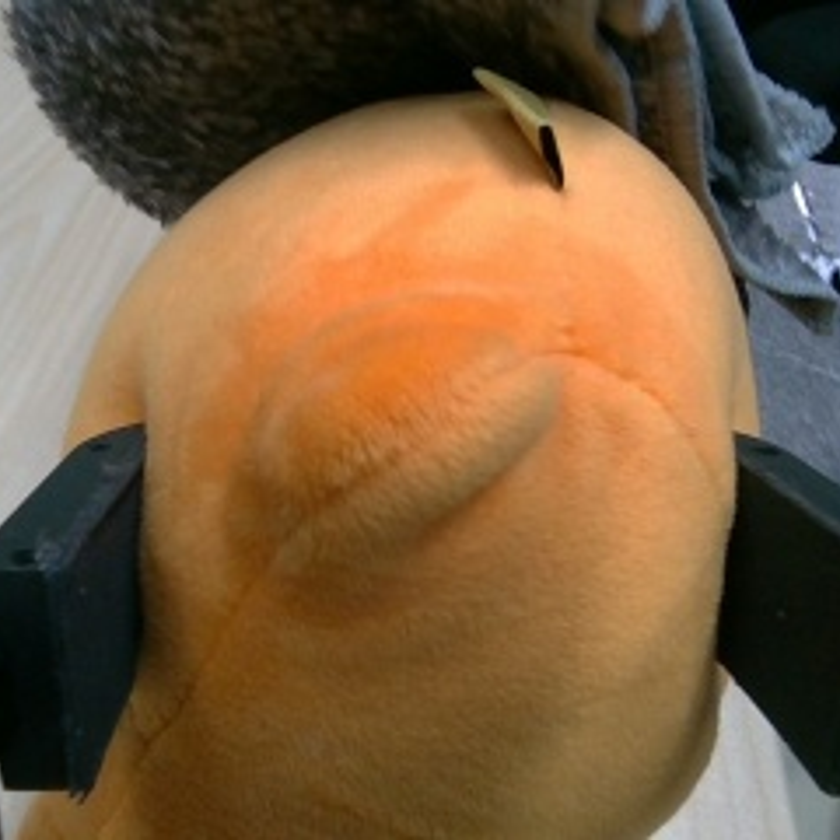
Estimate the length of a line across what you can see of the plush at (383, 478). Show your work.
Physical span ≈ 6.1 cm
Edges: (150, 451), (730, 519)
Apparent span = √((730 - 150)² + (519 - 451)²) = 584 px
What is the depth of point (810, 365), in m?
1.175
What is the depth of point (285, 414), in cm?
7.0
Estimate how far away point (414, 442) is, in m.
0.064
